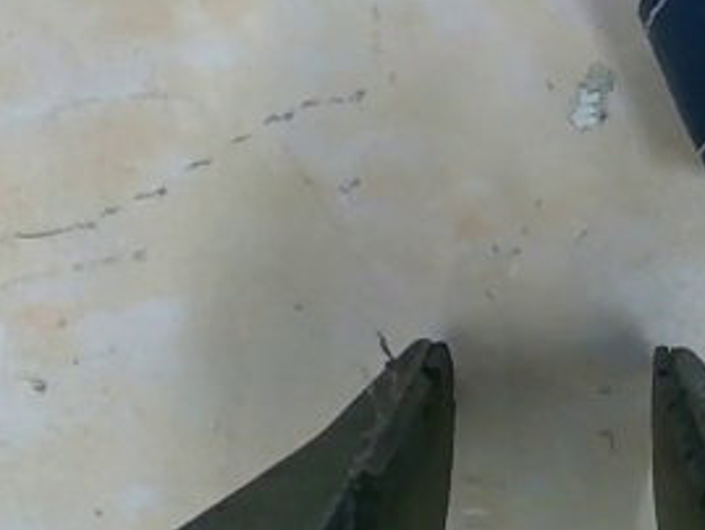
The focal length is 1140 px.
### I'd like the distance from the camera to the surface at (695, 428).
10.6 cm.

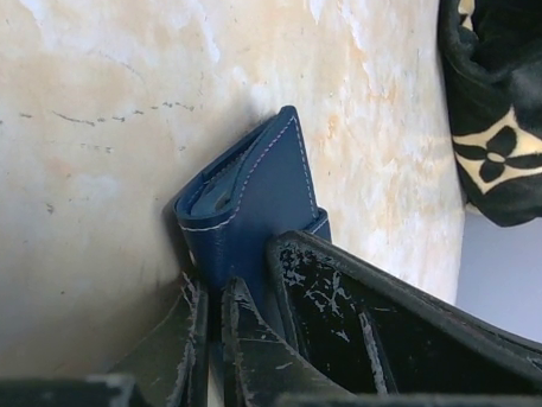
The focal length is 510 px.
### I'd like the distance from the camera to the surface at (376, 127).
31.5 cm.

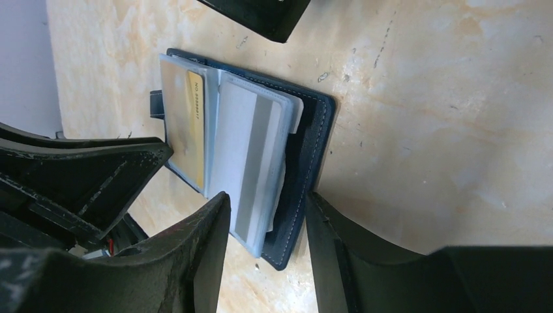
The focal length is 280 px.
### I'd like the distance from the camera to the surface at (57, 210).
17.4 cm.

